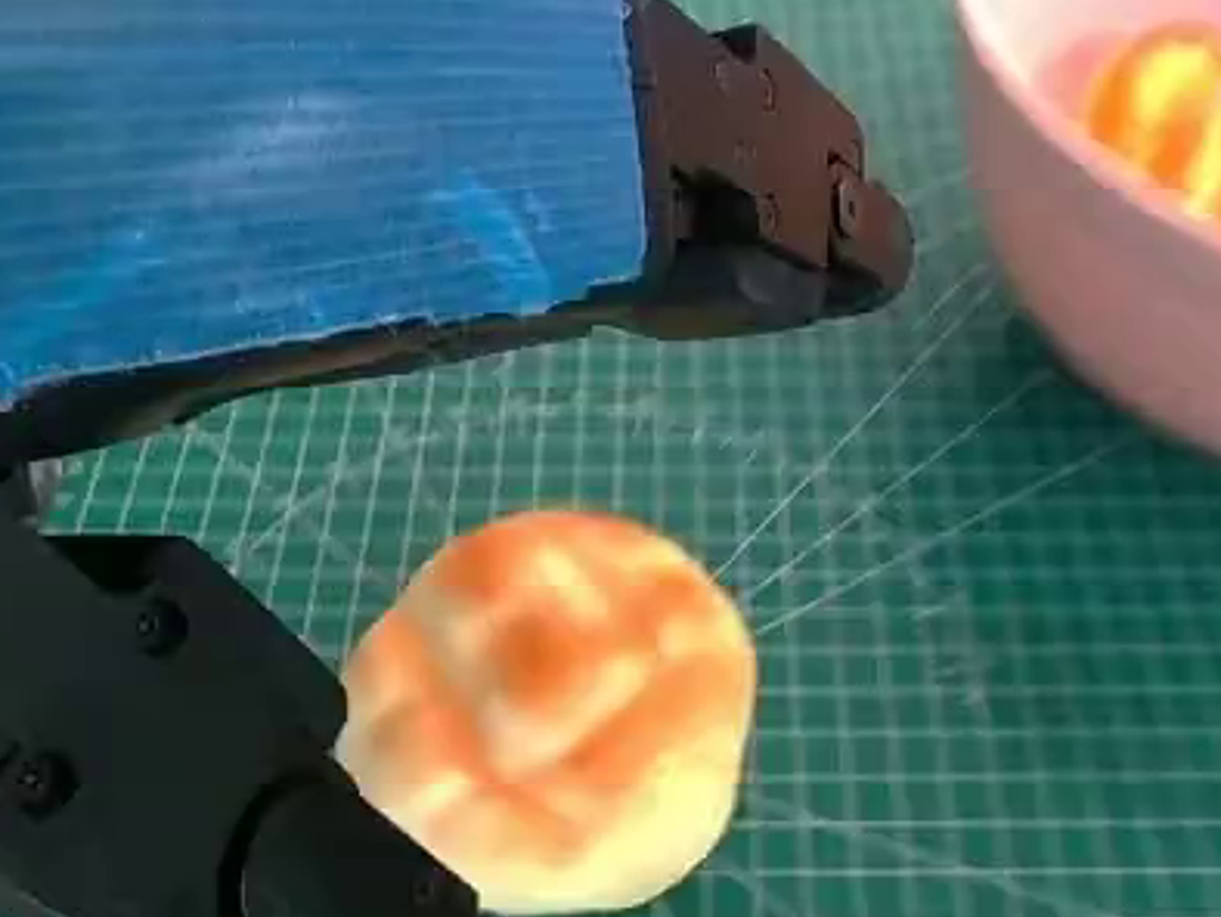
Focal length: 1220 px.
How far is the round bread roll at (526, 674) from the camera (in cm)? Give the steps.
Physical span ≈ 7.3 cm
Edges: (419, 573), (712, 849)
Span in pixels = √((712 − 419)² + (849 − 573)²) = 403 px
Distance = focal length × physical span ÷ span in pixels = 1220 × 7.3 ÷ 403 = 22.1 cm
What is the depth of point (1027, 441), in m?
0.295
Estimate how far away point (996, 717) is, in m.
0.253
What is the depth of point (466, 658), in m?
0.213
